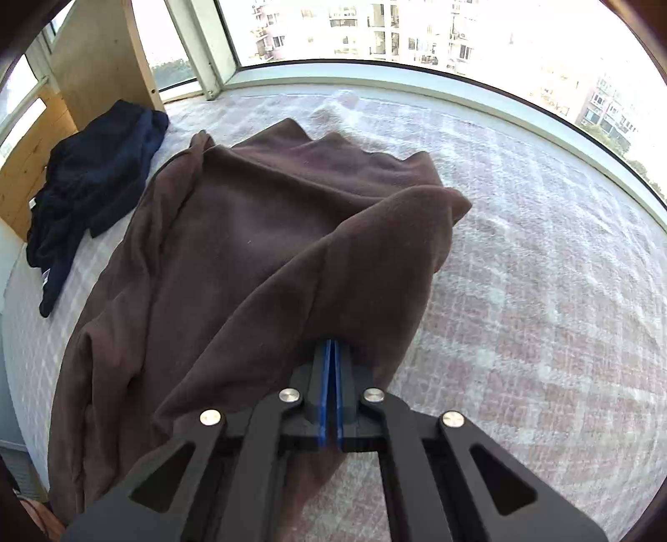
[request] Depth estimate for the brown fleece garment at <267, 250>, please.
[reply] 13.9 cm.
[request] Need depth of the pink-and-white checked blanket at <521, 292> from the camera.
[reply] Estimated at 12.8 cm.
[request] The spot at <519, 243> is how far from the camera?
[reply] Maybe 14.2 cm.
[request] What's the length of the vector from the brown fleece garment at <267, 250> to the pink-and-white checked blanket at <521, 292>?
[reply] Roughly 15.6 cm.
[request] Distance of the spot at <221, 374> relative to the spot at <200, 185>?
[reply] I'd say 14.3 cm.
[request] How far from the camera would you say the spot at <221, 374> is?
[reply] That's 10.6 cm.
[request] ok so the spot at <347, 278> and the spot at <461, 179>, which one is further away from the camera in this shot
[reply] the spot at <461, 179>
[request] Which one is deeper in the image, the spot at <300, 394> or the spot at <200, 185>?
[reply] The farther one is the spot at <200, 185>.
